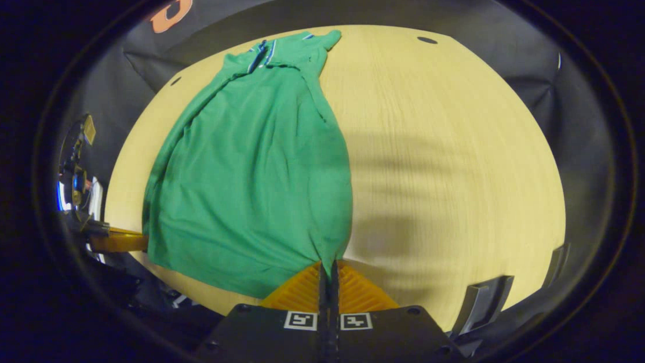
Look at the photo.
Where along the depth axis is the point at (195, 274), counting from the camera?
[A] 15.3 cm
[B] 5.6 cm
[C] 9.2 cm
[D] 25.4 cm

[A] 15.3 cm

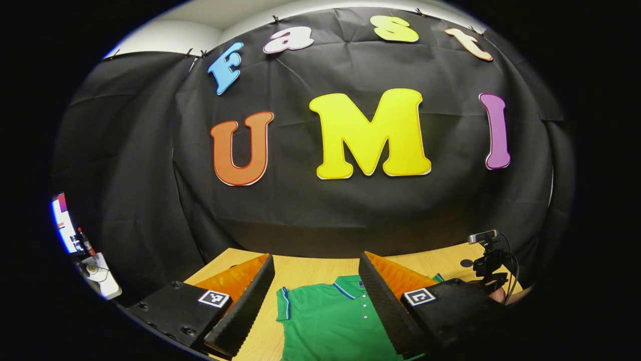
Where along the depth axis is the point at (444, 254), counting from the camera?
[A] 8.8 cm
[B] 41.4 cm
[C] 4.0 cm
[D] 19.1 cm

[B] 41.4 cm

